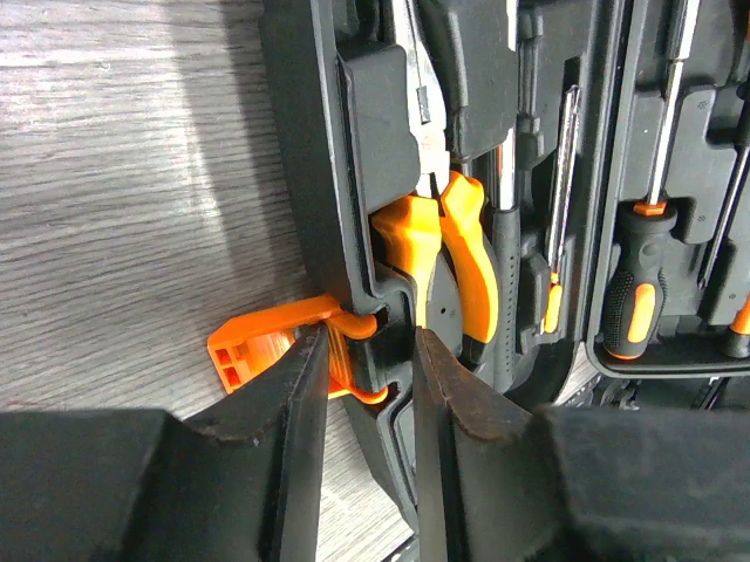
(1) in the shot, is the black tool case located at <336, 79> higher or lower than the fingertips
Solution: The black tool case located at <336, 79> is higher in the shot.
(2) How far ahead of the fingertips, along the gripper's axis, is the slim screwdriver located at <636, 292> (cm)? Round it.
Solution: 7 cm.
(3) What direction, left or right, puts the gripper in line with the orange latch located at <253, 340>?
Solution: Should be left.
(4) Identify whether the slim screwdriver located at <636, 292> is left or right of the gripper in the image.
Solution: Right, I think.
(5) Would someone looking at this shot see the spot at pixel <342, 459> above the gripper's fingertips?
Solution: No.
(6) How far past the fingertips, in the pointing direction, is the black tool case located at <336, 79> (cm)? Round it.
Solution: Estimated 2 cm.
